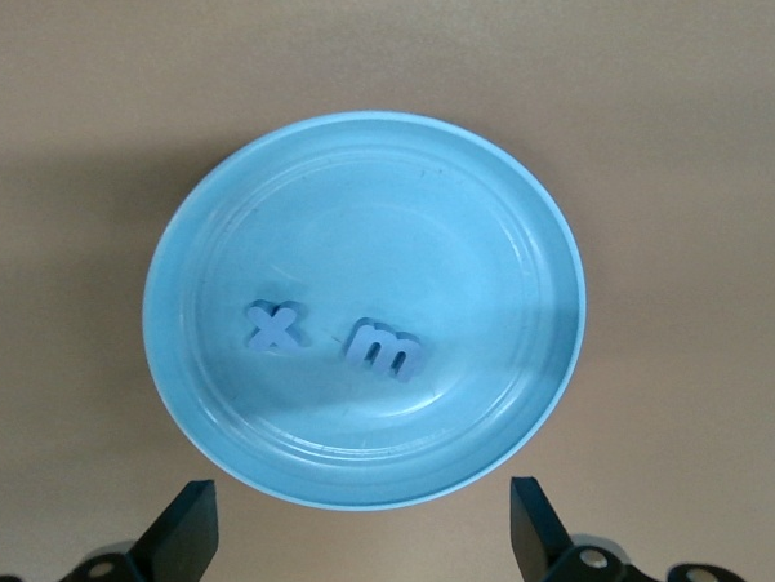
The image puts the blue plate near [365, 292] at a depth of 9 inches.
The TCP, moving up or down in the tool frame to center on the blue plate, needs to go 2 inches up.
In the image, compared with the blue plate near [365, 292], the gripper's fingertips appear lower.
